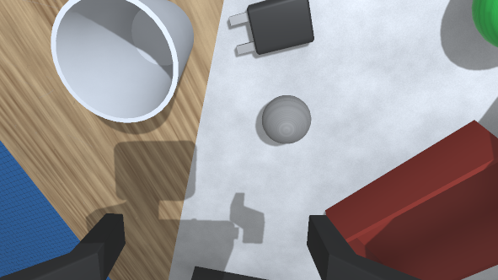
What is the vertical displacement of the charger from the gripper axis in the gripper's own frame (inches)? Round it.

Up by 4 inches.

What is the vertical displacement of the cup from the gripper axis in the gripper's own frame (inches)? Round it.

Up by 3 inches.

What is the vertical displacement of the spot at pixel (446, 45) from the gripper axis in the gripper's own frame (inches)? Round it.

Up by 3 inches.

